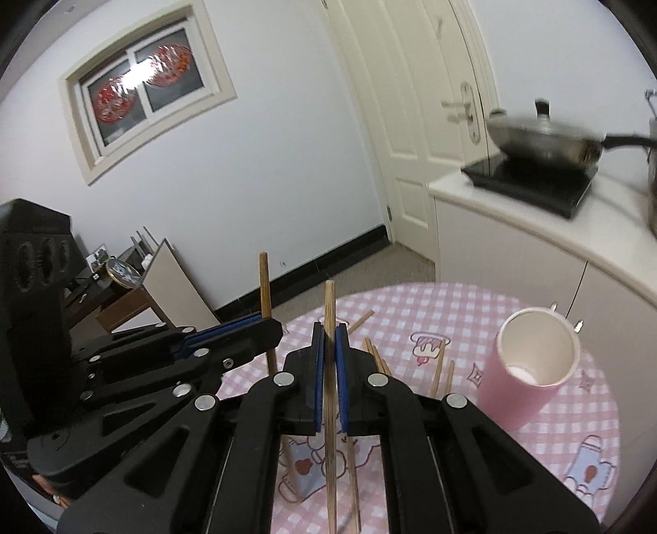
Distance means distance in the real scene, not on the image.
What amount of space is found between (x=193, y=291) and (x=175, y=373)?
57.17 inches

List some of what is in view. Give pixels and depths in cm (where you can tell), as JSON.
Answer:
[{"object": "paler wooden chopstick", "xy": [330, 312]}, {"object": "pink checked cartoon cloth", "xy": [451, 312], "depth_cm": 33.0}]

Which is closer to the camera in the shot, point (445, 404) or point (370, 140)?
point (445, 404)

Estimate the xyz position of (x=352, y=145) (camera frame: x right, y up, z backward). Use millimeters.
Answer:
(160, 783, -1494)

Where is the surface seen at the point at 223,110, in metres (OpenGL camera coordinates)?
(-0.580, 0.874, -1.130)

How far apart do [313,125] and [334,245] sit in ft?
2.691

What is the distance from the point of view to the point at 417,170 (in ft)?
4.042

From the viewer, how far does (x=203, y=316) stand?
133.1 centimetres

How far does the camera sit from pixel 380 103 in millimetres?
1168

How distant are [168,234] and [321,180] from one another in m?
1.006

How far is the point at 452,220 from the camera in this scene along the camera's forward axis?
20.50 inches

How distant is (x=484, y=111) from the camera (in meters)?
0.666

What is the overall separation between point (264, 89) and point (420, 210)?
1.155 meters

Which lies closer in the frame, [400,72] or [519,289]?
[519,289]

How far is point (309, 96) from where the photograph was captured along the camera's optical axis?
1.262 meters

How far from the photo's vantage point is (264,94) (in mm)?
1169

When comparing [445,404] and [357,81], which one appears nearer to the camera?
[445,404]

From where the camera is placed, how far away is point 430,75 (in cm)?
77.3
